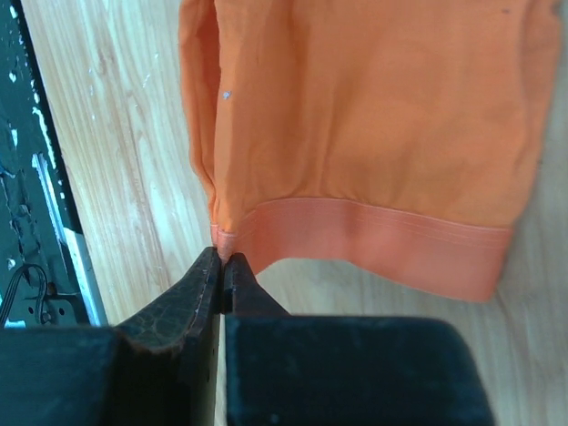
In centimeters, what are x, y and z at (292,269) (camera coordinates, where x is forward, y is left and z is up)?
(21.1, -0.4, -3.0)

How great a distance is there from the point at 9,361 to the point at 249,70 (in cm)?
12.9

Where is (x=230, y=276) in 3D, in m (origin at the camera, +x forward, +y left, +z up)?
(0.111, 0.015, -0.018)

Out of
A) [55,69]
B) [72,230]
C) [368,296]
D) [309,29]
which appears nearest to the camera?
[309,29]

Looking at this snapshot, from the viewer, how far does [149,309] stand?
0.284 ft

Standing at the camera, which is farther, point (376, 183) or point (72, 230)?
point (72, 230)

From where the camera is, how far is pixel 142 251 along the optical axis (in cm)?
24.9

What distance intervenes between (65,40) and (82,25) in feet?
0.056

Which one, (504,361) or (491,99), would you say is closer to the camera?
(491,99)

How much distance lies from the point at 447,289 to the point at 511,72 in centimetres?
9.0

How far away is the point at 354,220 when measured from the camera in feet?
0.620

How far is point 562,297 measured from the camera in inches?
6.65

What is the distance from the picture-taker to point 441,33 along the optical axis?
0.515 ft

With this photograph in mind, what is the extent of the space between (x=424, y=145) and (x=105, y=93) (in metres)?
0.186

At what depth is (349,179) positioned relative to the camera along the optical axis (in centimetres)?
18.4

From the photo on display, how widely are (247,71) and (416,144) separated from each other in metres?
0.078

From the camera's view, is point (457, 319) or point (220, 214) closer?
point (220, 214)

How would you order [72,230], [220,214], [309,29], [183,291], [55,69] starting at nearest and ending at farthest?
[183,291], [220,214], [309,29], [55,69], [72,230]

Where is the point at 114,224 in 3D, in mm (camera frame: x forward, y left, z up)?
(254, 115, -8)

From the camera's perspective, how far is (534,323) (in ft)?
0.573

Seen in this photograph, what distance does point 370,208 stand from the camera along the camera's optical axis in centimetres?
18.6

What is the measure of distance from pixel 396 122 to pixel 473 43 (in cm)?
3.9

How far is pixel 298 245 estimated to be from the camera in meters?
0.190
